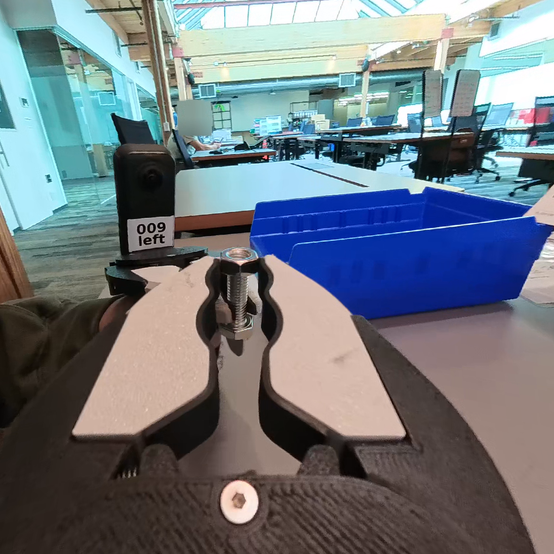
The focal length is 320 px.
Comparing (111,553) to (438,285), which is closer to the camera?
(111,553)

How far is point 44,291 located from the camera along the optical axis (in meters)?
2.10

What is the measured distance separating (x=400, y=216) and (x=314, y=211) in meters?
0.14

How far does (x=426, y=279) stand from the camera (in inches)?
14.08

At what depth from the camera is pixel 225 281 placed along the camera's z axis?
0.15 metres

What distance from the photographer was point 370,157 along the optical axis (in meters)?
4.03

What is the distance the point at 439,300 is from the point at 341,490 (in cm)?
36.6

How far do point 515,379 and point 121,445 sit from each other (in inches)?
12.84

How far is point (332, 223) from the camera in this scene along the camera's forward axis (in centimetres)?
52.2

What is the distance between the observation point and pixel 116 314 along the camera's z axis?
0.22 meters

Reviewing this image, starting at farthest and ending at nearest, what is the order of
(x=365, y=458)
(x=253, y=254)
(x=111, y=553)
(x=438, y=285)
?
(x=438, y=285) → (x=253, y=254) → (x=365, y=458) → (x=111, y=553)

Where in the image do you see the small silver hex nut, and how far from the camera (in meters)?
(235, 329), 0.152 meters

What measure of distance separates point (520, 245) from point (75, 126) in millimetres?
5801

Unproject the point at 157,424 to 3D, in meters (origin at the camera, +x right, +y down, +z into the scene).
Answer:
(-0.025, 0.030, 0.062)

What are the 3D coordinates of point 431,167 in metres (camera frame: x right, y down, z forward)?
(1.459, -1.059, 3.293)

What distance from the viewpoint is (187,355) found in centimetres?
7.9

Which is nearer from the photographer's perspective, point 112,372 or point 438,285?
point 112,372

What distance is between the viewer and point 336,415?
0.226ft
